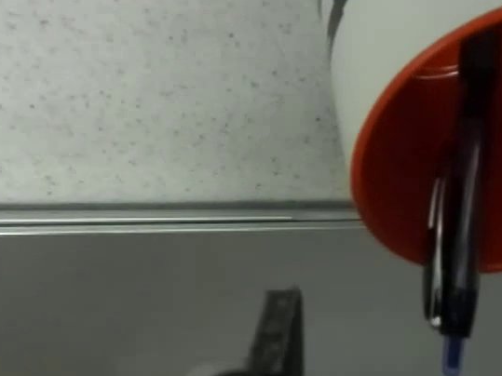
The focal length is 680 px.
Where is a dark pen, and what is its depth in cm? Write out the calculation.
Location: (463, 203)
Edge pixels: (431, 200), (480, 204)
Size in the image = sqrt((480 - 431)^2 + (204 - 200)^2) = 49 px
Actual size ≈ 1.3 cm
Depth = focal length * actual size / size in the image = 680 * 1.3 / 49 = 18.0 cm
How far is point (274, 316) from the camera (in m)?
0.144
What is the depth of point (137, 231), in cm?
27.0
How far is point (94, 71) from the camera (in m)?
0.236
